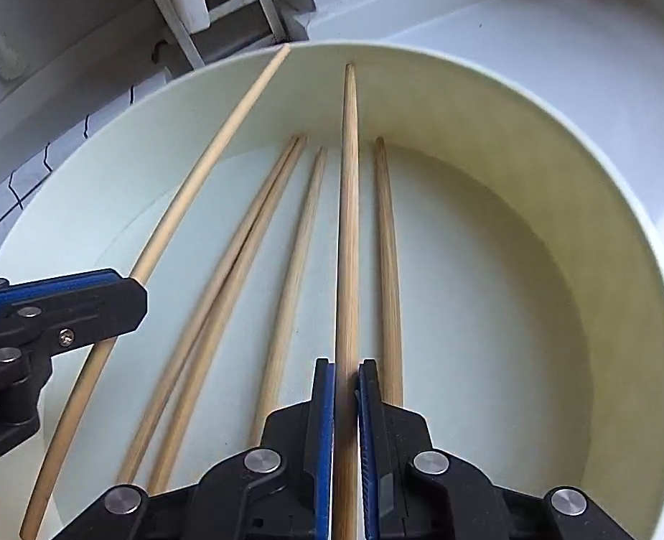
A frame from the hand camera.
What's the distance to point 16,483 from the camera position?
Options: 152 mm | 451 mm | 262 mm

152 mm

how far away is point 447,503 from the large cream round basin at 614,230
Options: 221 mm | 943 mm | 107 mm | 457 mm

107 mm

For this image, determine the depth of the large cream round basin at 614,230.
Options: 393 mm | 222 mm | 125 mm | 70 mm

125 mm

